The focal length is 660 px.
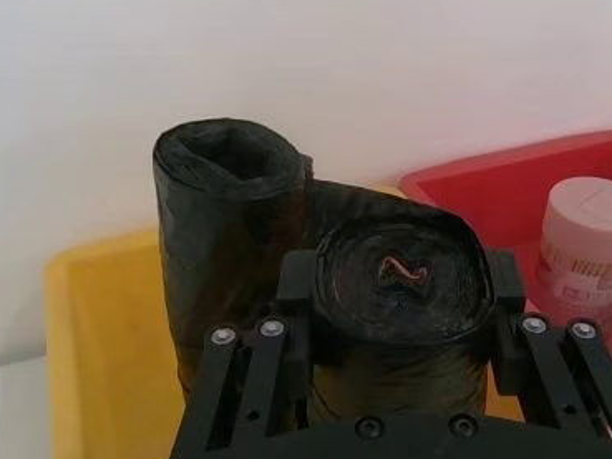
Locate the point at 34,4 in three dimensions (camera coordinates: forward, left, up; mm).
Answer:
(264, 105, 88)

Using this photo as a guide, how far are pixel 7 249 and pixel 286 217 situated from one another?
0.581ft

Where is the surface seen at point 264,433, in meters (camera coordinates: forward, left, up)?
(0.131, 0.008, -0.040)

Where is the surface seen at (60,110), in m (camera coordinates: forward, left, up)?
(0.290, 0.104, 0.051)

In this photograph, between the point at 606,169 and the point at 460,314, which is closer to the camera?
the point at 460,314

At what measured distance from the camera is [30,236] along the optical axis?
1.050ft

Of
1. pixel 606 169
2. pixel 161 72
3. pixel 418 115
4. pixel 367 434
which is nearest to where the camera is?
pixel 367 434

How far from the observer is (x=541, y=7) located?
357mm

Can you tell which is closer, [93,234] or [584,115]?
[93,234]

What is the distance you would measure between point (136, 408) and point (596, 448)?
0.866 feet

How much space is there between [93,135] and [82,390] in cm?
11.0

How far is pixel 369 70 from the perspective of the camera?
334 millimetres

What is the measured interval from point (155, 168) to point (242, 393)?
3.87 inches

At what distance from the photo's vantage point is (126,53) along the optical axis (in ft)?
0.939

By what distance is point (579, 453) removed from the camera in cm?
10.6

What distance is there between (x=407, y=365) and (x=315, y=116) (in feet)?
0.671

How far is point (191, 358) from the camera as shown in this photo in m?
0.238

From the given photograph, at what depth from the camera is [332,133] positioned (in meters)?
0.344

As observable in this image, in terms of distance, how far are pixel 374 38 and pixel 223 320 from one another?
176 millimetres

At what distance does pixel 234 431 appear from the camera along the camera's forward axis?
0.435ft

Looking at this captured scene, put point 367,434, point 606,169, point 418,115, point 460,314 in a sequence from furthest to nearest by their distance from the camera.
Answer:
1. point 606,169
2. point 418,115
3. point 460,314
4. point 367,434

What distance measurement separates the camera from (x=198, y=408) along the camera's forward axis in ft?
0.459

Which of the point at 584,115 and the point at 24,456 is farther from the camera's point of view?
the point at 584,115
